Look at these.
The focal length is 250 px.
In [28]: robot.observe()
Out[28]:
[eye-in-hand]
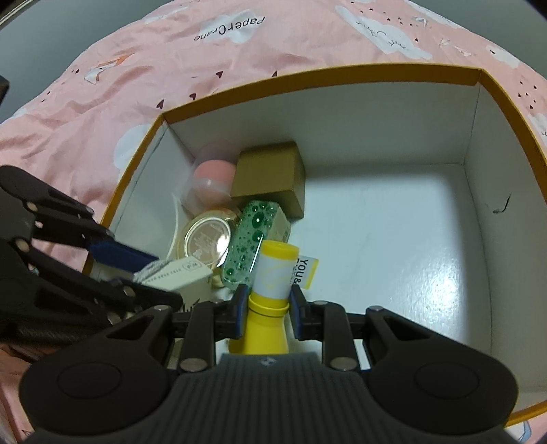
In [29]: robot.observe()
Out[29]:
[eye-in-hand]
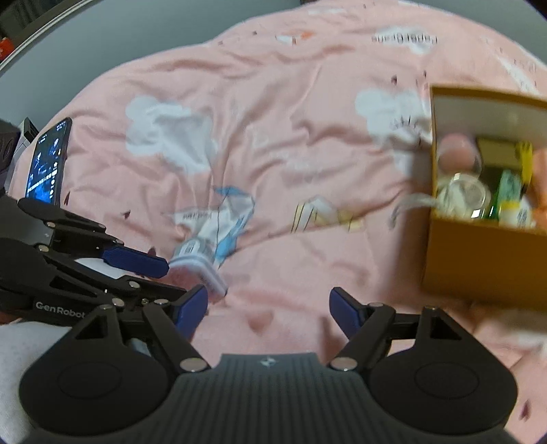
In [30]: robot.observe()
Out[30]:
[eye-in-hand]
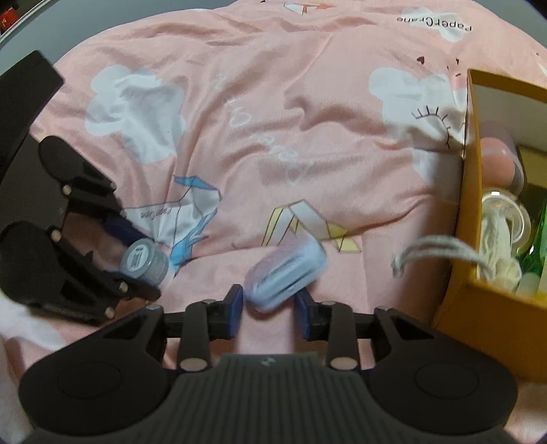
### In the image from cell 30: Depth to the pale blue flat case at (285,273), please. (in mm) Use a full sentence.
The distance from the camera to the pale blue flat case at (285,273) is 138 millimeters.

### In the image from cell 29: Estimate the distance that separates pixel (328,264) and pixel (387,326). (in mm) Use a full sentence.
Measured in 3D, the distance from pixel (328,264) to pixel (387,326) is 172 millimeters.

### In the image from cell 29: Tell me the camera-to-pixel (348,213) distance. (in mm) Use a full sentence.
The depth of pixel (348,213) is 272 millimeters.

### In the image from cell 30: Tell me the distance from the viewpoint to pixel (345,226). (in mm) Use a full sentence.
Pixel (345,226) sits 200 millimeters from the camera.

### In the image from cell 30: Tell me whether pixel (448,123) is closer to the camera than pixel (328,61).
Yes.

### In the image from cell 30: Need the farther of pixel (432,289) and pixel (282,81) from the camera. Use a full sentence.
Between pixel (432,289) and pixel (282,81), the one lying at greater depth is pixel (282,81).

